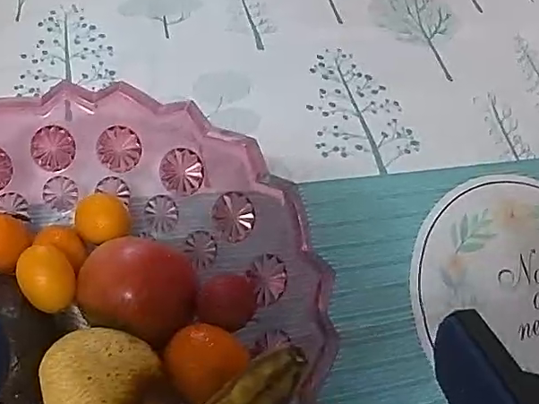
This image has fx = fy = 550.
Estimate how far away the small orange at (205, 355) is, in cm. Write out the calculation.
Real span ≈ 3.7 cm
Endpoints: (172, 382), (232, 334)
Span in pixels = √((232 - 172)² + (382 - 334)²) = 77 px
Depth = focal length · real span / span in pixels = 550 · 3.7 / 77 = 26.4 cm
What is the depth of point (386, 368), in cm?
31.3
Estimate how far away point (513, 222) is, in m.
0.375
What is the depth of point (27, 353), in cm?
26.0
